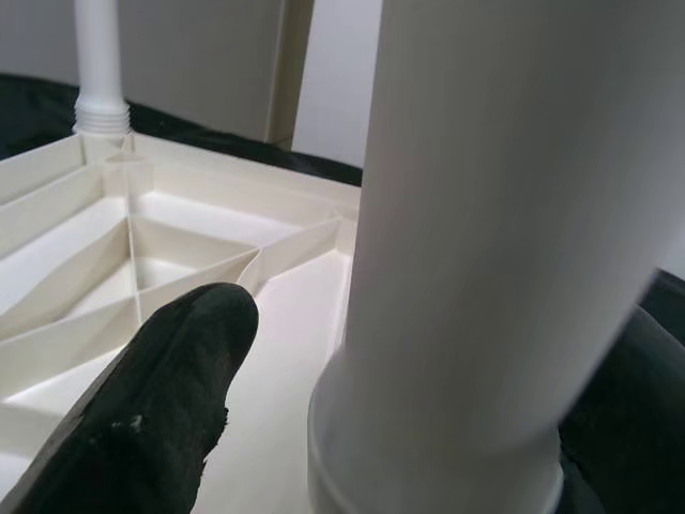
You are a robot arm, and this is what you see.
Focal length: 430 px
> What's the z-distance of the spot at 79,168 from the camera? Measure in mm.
362 millimeters
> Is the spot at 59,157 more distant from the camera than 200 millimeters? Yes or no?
Yes
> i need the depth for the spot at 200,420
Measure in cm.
6.7 centimeters
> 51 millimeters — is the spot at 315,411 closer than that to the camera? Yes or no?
No
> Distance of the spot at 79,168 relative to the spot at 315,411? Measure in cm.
36.5 centimeters
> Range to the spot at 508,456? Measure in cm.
6.6 centimeters
